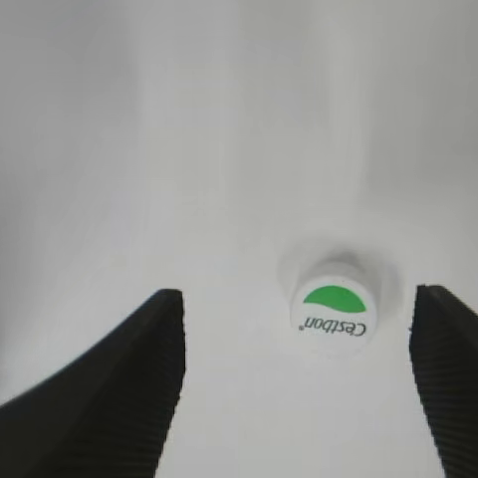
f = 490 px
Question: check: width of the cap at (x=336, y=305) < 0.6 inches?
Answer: no

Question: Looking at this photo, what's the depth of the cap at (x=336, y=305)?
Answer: 6.4 inches

